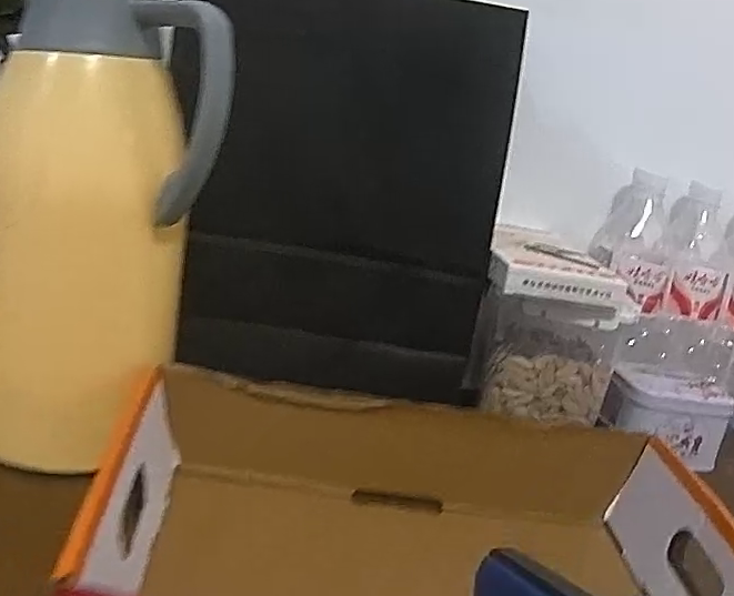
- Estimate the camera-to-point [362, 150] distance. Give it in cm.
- 59.9 cm.
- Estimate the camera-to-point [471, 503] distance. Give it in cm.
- 52.7 cm.
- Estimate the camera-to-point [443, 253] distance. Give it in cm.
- 61.5 cm.
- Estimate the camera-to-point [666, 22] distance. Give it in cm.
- 70.3 cm.
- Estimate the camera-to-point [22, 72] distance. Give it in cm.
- 43.1 cm.
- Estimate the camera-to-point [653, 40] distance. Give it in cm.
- 70.7 cm.
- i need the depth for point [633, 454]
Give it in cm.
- 52.8 cm.
